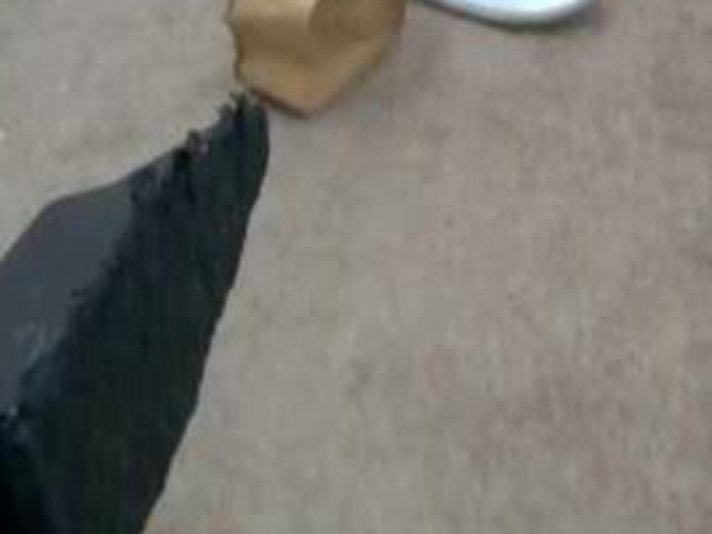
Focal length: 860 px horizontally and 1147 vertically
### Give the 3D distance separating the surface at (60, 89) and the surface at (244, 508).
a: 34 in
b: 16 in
b

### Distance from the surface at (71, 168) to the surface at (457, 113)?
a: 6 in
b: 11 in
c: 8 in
b

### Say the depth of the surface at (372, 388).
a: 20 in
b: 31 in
a

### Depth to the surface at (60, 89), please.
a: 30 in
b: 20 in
a

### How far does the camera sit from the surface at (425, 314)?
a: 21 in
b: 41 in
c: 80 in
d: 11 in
a

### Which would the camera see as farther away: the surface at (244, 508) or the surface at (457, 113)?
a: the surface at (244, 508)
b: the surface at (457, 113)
b

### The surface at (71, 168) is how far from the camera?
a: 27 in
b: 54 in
a

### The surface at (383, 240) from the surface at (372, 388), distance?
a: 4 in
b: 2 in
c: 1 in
a

